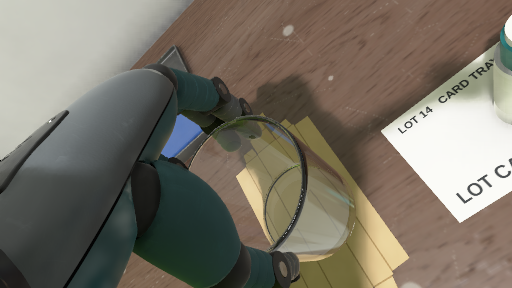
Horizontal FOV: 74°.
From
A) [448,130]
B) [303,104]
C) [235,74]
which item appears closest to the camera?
[448,130]

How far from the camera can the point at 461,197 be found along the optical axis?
20.2 centimetres

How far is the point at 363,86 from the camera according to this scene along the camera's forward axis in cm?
26.0

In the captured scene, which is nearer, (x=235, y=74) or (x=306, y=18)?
(x=306, y=18)

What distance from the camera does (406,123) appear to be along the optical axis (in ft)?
0.765

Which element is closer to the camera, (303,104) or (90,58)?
(303,104)

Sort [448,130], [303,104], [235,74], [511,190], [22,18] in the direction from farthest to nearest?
[22,18], [235,74], [303,104], [448,130], [511,190]

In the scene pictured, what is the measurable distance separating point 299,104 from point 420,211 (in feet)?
0.410

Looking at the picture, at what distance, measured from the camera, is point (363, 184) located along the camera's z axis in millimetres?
237

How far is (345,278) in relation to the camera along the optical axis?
0.224 m

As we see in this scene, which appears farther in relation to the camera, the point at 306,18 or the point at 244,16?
the point at 244,16

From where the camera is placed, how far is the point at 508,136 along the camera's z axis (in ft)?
0.652

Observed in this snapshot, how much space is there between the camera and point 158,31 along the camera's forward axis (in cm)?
45.1

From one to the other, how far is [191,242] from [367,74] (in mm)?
208

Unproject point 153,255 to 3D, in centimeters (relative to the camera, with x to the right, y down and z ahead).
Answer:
(-3.0, 3.3, 10.0)

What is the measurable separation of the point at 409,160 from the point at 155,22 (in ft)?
1.172

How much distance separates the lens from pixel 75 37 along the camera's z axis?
413 millimetres

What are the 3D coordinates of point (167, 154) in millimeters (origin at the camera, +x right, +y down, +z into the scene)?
(-88, 10, 340)

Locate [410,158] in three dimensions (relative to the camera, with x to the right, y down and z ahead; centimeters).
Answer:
(10.2, 1.0, 22.5)

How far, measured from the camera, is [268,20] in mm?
338

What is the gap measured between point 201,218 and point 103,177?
31 mm

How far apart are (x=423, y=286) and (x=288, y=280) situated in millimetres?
98

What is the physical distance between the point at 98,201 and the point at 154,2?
1.308 ft
